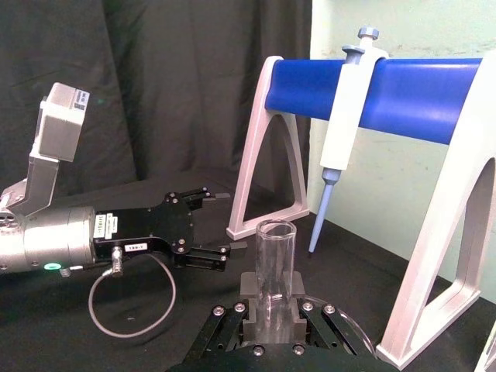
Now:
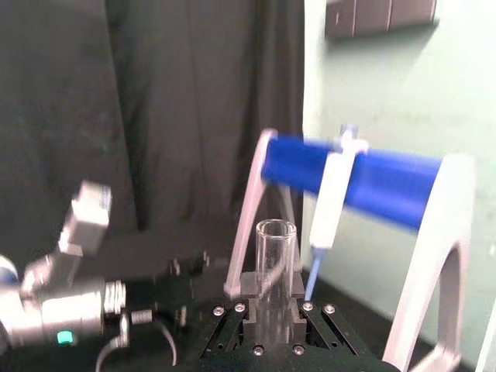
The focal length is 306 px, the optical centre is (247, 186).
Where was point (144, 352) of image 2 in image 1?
[143, 291]
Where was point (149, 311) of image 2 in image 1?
[144, 245]
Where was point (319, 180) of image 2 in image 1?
[331, 101]
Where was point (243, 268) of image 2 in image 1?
[246, 214]
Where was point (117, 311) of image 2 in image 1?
[107, 238]
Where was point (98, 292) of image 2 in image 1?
[86, 220]
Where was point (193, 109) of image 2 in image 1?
[190, 48]
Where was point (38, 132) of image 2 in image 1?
[19, 68]
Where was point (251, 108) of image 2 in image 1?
[253, 48]
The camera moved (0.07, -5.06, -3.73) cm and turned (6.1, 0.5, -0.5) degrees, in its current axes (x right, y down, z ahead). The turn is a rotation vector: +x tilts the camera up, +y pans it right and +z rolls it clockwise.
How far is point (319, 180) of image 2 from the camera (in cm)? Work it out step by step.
Same point in image 1: (331, 101)
Lens distortion: small
Corrected for the turn = (331, 101) rotated by (-6.1, -0.5, 0.5) degrees = (327, 136)
Disparity in y = 136 - 180 = -44 px
Pixels from centre = 136 - 186 = -50 px
Depth = (focal length * move down - pixels from centre * move ahead) / disparity = (306 * (-5.06) - (-50) * (-3.73)) / (-44) = (-1548.36 - 186.5) / (-44) = -1734.86 / (-44) = 39.4 cm
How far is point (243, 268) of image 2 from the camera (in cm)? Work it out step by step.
Same point in image 1: (246, 214)
Lens distortion: small
Corrected for the turn = (246, 214) rotated by (-6.1, -0.5, 0.5) degrees = (243, 247)
Disparity in y = 247 - 268 = -21 px
Pixels from centre = 247 - 186 = 61 px
Depth = (focal length * move down - pixels from centre * move ahead) / disparity = (306 * (-5.06) - 61 * (-3.73)) / (-21) = (-1548.36 - (-227.53)) / (-21) = -1320.83 / (-21) = 62.9 cm
